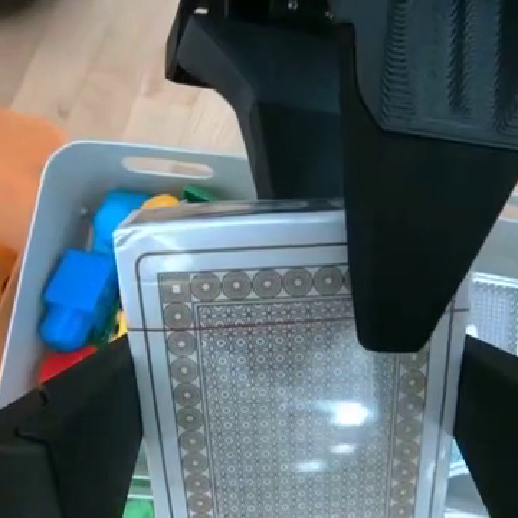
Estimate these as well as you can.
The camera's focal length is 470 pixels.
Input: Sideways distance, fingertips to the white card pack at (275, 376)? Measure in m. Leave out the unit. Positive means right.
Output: -0.005
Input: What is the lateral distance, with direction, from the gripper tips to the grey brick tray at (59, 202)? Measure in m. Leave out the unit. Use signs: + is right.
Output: -0.129
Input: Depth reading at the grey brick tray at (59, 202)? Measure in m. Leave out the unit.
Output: 0.290
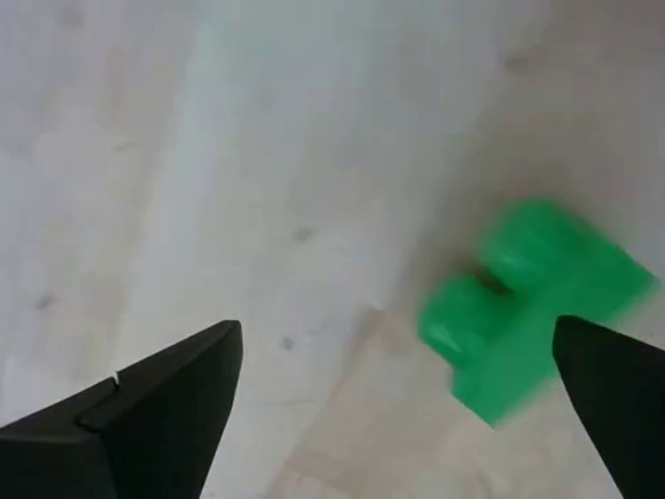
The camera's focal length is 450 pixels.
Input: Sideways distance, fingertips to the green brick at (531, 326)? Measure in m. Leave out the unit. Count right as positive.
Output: +0.042
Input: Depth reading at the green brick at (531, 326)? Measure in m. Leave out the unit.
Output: 0.132
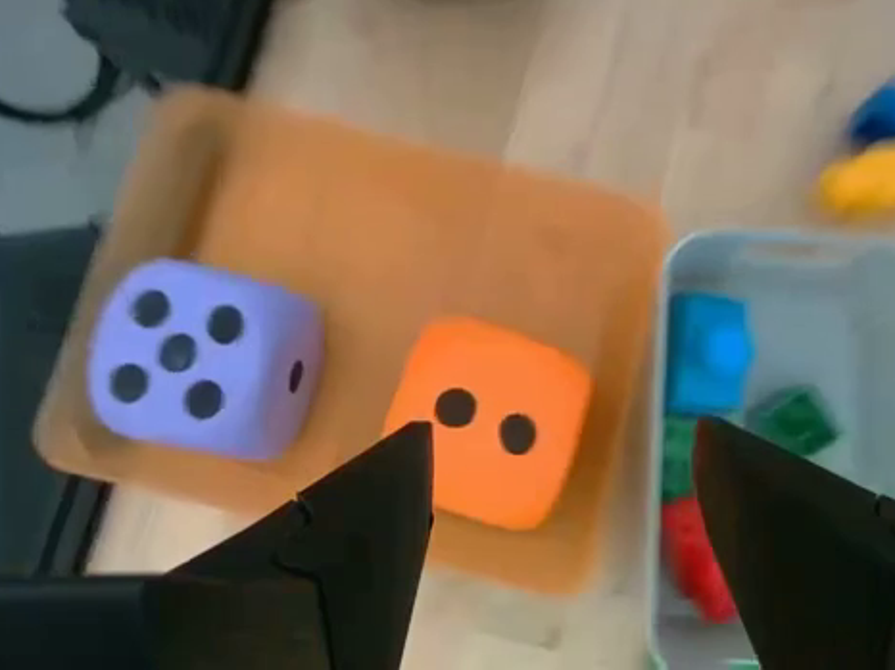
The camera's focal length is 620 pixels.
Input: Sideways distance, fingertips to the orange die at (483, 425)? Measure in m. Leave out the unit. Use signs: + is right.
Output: -0.019
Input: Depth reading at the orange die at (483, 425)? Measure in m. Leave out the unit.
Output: 0.257
